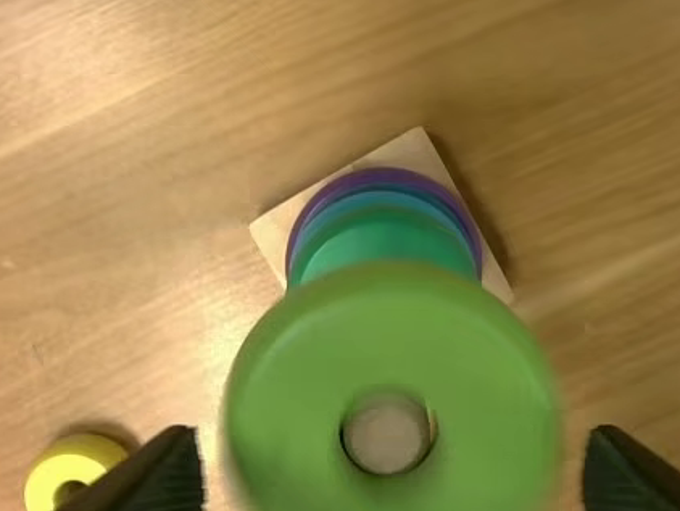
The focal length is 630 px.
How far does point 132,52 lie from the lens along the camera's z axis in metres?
0.28

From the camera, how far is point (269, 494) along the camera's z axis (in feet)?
0.28

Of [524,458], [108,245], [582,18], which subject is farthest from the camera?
[108,245]

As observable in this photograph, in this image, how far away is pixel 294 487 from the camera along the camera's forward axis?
8.4 cm

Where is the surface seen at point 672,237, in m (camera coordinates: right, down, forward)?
(0.150, -0.008, 0.274)

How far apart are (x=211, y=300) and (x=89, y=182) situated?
75 mm

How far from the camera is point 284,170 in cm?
28.1

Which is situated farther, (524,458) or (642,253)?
(642,253)

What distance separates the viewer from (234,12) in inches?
10.73

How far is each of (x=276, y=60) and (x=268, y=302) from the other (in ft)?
0.35

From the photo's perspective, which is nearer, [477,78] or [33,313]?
[477,78]

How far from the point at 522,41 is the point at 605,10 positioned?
38 millimetres

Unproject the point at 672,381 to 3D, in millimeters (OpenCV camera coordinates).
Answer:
(155, 59, 283)

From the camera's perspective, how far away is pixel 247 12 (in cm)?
27.2

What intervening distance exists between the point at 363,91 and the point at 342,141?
23 millimetres

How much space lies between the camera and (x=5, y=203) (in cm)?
29.1

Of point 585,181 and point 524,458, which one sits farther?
point 585,181

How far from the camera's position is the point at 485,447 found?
0.266ft

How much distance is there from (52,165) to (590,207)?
0.787ft

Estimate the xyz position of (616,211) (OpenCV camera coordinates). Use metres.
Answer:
(0.124, -0.019, 0.274)

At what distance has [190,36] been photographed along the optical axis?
0.903 feet

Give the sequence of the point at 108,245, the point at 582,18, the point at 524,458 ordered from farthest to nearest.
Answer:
the point at 108,245, the point at 582,18, the point at 524,458

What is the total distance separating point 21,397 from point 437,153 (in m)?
0.22
